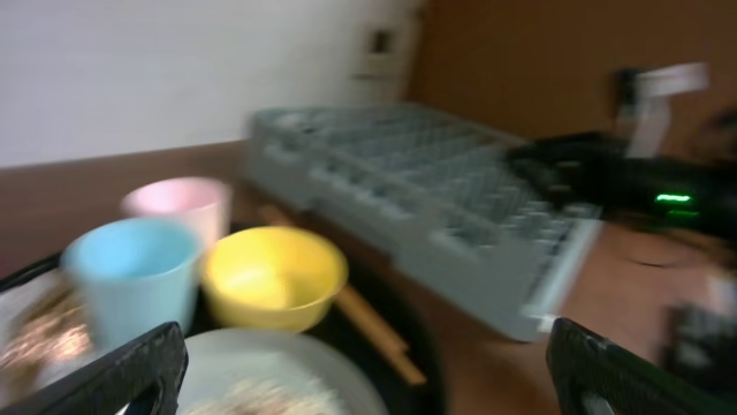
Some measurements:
Question: To push the light-blue cup at (129, 261) off the nearer of the photo's left and right edges, which side of it do I poke, left or right?
A. left
B. right
Answer: B. right

Question: After exchanging the two side halves of this picture, would the right half contain the light-blue cup at (129, 261)?
A. yes
B. no
Answer: A. yes

